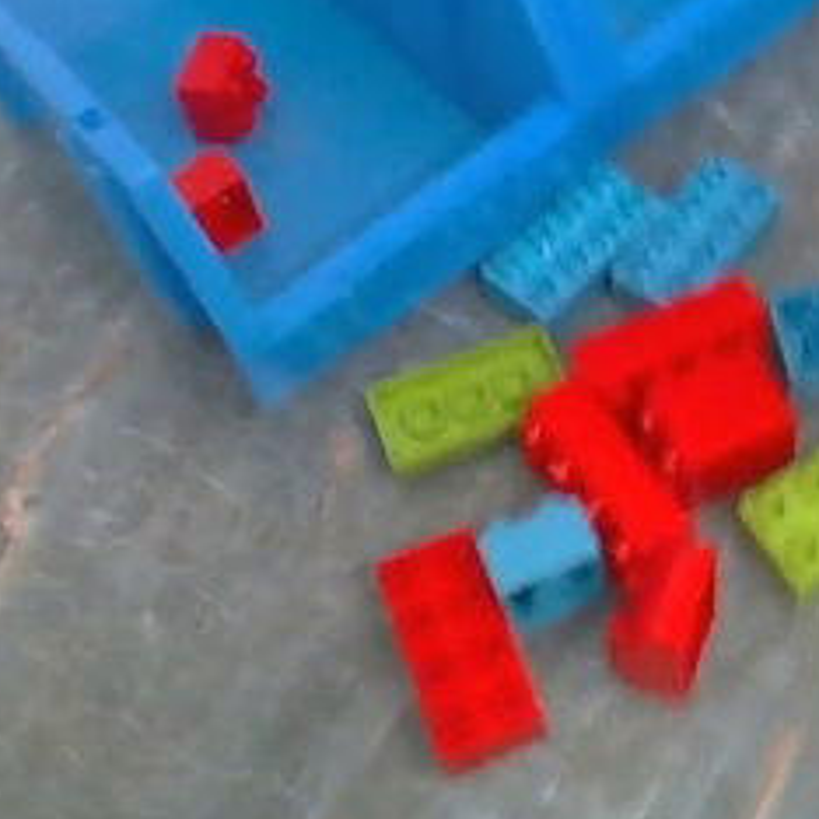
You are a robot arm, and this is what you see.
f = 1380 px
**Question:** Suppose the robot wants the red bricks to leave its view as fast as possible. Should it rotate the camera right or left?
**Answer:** left

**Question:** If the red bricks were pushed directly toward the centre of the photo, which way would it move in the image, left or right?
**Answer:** left

